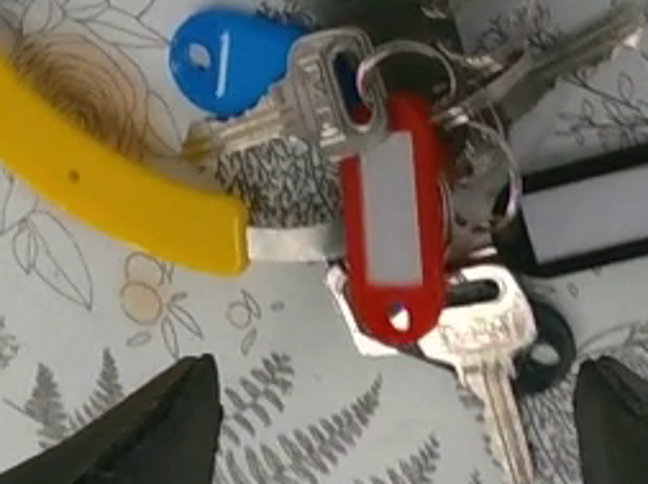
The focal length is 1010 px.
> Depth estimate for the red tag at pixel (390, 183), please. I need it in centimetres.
19.5 cm.
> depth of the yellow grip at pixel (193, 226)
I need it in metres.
0.209 m.
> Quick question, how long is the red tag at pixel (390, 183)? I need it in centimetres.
4.9 cm.
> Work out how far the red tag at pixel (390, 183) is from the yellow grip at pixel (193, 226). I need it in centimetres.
4.4 cm.
